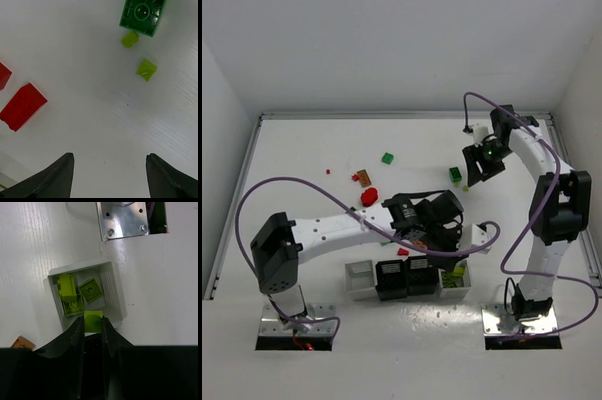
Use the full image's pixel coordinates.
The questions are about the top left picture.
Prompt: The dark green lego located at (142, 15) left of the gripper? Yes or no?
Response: no

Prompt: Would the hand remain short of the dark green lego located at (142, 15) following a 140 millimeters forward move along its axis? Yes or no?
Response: no

